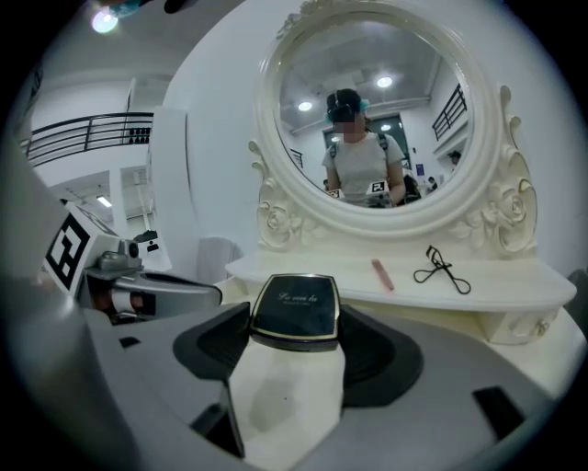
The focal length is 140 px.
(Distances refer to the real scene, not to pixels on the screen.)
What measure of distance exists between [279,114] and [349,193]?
0.281 metres

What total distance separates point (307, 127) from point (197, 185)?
0.766 m

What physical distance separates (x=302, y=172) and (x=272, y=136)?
12.0cm

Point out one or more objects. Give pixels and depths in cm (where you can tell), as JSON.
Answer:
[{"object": "shelf", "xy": [514, 285]}, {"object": "oval mirror", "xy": [367, 120]}, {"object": "compact", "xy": [297, 309], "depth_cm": 10.3}]

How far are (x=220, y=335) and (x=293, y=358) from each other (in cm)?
16.6

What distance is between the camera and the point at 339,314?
0.098 meters

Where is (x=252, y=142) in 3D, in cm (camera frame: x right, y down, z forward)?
(-11.6, -25.2, 31.9)

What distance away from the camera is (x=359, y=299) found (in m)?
0.167

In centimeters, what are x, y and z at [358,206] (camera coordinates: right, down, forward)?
(12.0, -5.7, 24.7)

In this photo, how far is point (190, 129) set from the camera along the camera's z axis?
66.4 centimetres

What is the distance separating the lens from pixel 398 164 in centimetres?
20.8

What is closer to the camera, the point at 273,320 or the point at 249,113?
the point at 273,320

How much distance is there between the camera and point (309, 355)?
17.1cm

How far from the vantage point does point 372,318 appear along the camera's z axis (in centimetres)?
7.5

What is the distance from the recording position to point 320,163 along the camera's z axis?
28.5cm

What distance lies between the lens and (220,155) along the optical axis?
512 mm

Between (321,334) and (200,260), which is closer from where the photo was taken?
(321,334)
